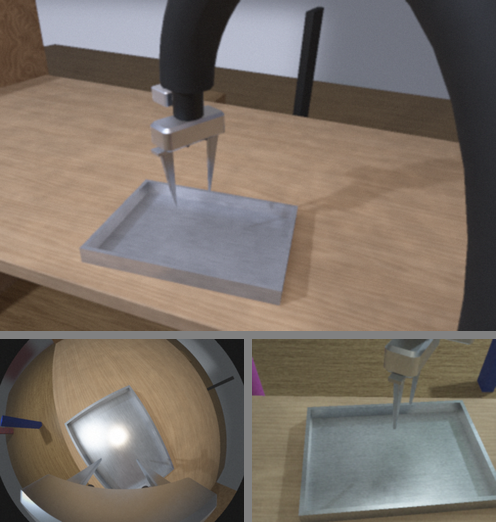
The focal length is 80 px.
the tray at (119,440) distance from viewpoint (cm) = 23.4
line length the tray at (119,440) to the surface at (108,421) (cm) = 6.6
the surface at (55,448) to the surface at (112,380) straight line (cm) = 131.0
